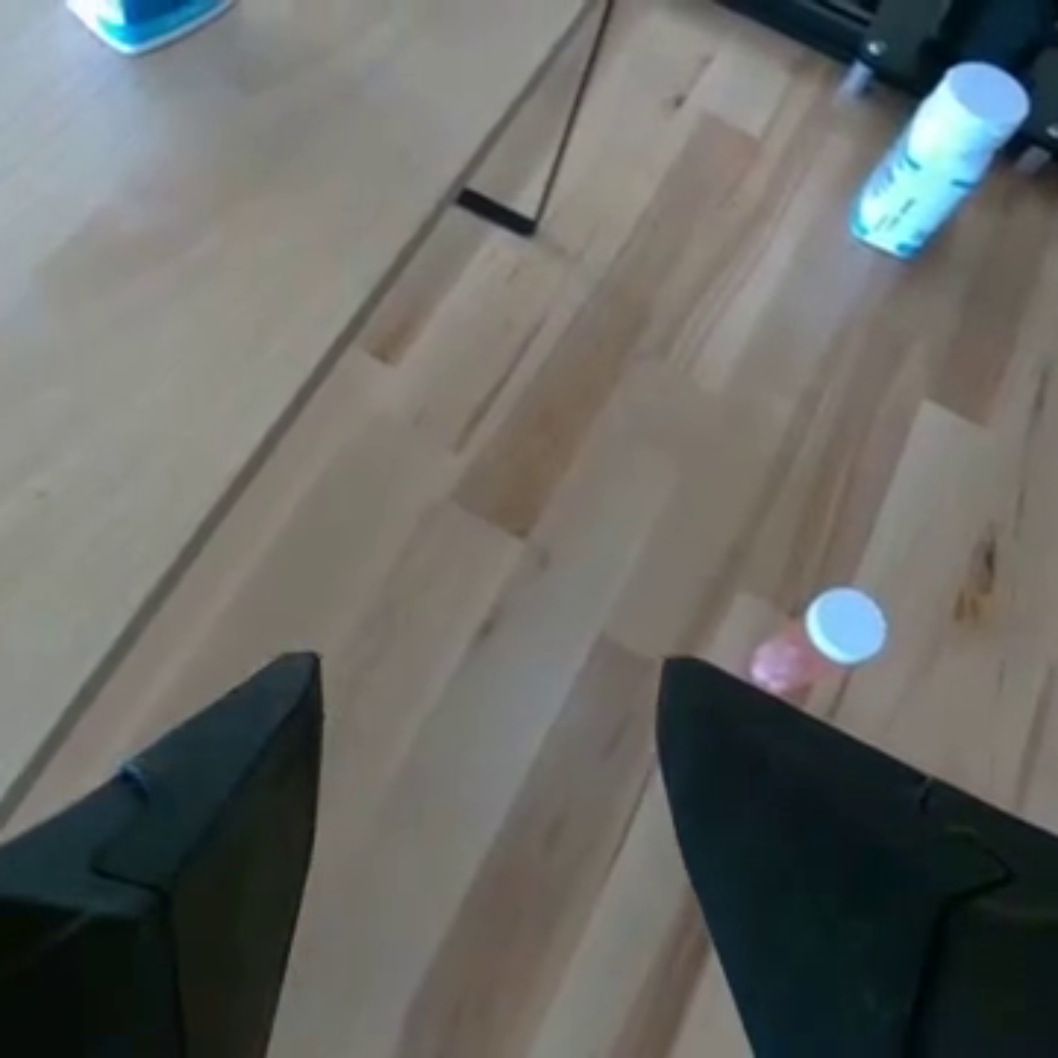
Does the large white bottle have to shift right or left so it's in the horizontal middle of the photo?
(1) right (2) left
(2) left
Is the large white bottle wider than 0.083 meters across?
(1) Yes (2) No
(2) No
